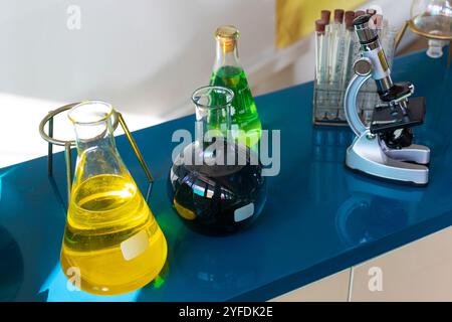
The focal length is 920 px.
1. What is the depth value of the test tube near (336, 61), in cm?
120.3 cm
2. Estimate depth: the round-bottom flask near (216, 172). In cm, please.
101.8 cm
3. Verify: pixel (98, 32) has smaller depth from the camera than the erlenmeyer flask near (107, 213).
no
